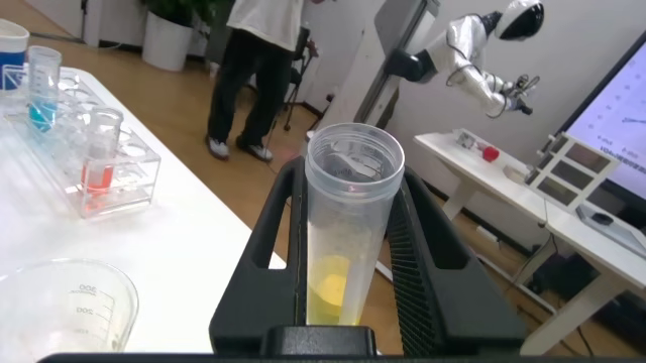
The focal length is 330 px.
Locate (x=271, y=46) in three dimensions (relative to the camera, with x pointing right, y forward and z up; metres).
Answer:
(-0.264, 1.751, 0.741)

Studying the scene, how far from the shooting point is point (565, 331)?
1.27 metres

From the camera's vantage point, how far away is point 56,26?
8.808 feet

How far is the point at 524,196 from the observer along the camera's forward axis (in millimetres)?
1385

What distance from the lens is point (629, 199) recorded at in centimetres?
207.9

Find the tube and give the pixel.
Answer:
[344,233]

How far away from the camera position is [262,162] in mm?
2197

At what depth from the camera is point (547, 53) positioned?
2.43 metres

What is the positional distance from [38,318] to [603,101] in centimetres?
277.4

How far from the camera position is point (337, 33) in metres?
3.36

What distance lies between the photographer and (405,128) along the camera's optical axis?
10.391 ft

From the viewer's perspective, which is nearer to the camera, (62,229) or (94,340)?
(94,340)

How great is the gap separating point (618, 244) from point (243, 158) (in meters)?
1.97

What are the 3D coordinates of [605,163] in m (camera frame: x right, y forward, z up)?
(1.222, 1.390, 0.090)

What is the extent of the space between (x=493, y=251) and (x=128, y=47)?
356.1 centimetres

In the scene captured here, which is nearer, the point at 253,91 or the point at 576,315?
the point at 576,315

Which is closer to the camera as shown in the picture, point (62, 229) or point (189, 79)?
point (62, 229)

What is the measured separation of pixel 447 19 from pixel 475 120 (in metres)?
0.88
